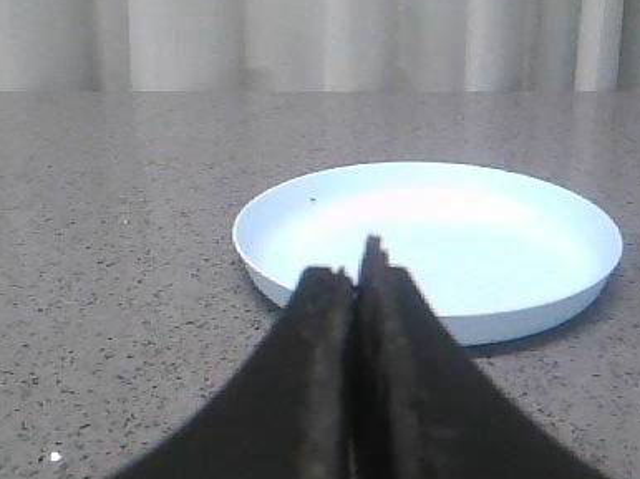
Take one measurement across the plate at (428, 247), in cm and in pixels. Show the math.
Actual span: about 18.0 cm
Edge pixels: (242, 209), (607, 282)
Span in pixels = sqrt((607 - 242)^2 + (282 - 209)^2) = 372 px
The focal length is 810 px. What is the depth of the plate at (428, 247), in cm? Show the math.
Distance from the camera = focal length * actual span / span in pixels = 810 * 18.0 / 372 = 39.2 cm
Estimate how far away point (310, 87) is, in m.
0.770
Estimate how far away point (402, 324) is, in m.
0.099
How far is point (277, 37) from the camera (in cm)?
76.4
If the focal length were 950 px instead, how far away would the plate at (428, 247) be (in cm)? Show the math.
Distance from the camera = focal length * actual span / span in pixels = 950 * 18.0 / 372 = 46.0 cm
